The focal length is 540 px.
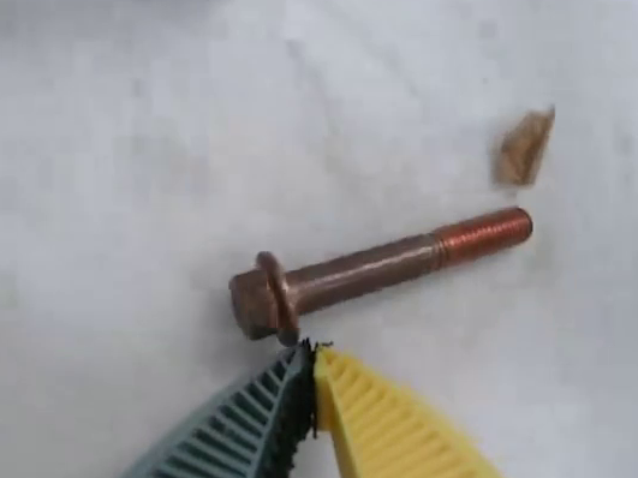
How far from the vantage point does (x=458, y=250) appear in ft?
0.497

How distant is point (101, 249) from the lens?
0.444 ft

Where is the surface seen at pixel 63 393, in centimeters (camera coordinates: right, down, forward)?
(-6.0, 3.6, 13.0)

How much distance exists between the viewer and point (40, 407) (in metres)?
0.128

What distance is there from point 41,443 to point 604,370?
0.160 m

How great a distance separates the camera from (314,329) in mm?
146

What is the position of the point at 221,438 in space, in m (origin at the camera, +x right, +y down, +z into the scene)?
(-0.017, 0.035, 0.095)

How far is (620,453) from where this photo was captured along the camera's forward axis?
0.545ft

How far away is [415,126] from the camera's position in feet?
0.527

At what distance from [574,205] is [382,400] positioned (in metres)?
0.105

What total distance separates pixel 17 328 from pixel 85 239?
0.99 inches

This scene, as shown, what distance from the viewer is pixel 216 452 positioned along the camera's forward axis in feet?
0.302

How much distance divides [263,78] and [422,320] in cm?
8.1

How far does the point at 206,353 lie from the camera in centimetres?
13.9

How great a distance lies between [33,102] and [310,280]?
3.12 inches

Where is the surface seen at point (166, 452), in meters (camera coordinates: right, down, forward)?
(-0.026, 0.036, 0.092)

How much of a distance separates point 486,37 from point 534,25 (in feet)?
0.062

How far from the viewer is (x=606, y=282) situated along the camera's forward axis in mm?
172

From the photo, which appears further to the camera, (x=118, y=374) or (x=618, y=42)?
(x=618, y=42)

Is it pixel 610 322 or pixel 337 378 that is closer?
pixel 337 378
